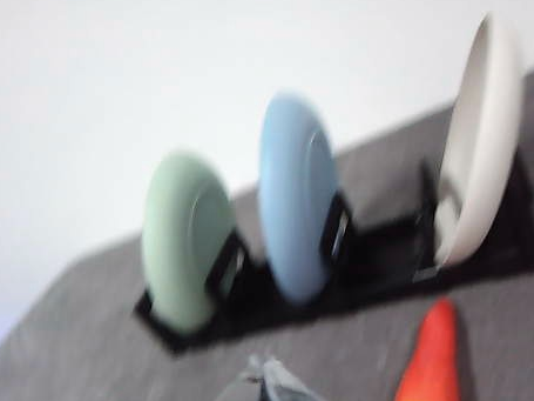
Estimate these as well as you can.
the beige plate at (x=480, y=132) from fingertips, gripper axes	right: 142 millimetres; up: 32 millimetres; forward: 241 millimetres
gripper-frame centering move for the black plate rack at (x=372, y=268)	right: 109 millimetres; down: 114 millimetres
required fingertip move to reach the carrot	right: 112 millimetres; down: 120 millimetres; forward: 189 millimetres
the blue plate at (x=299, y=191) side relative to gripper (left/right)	right
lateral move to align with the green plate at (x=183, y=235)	left: 71 millimetres
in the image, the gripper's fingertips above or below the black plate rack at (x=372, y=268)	below
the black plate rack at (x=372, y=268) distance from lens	525 millimetres
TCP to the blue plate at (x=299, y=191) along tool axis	307 millimetres
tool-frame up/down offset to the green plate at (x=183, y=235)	down: 69 millimetres
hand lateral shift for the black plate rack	right: 109 millimetres
